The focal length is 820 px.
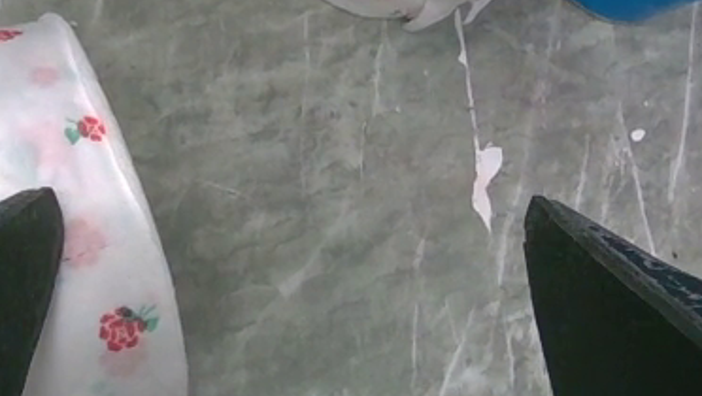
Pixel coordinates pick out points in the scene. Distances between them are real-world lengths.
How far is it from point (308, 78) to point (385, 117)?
34 mm

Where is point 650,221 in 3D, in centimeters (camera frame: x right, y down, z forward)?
(12.8, 1.0, 35.7)

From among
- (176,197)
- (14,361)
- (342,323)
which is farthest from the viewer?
(342,323)

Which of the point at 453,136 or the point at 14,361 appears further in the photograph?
the point at 453,136

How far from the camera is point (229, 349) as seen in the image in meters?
0.273

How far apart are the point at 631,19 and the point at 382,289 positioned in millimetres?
165

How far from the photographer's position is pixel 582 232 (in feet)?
0.409

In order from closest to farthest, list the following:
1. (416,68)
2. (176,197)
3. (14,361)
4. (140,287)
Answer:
(14,361), (140,287), (176,197), (416,68)

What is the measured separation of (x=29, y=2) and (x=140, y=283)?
13.7 cm

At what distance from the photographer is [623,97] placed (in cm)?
35.7

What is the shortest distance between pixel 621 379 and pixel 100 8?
0.211 meters

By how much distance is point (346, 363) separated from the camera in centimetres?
29.1

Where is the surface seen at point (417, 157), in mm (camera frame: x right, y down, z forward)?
(25, -16, 309)

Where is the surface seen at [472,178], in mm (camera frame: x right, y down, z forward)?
(47, -8, 319)

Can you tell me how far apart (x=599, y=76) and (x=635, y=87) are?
0.021m

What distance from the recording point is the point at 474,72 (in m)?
0.323

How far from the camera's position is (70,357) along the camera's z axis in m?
0.154

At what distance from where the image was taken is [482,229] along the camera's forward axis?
1.049 ft

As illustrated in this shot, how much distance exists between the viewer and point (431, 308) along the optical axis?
0.307m

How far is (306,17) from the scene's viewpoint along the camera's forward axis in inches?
11.53

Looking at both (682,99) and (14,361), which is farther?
(682,99)

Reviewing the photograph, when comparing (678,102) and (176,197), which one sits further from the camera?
(678,102)

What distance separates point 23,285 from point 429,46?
0.214 meters
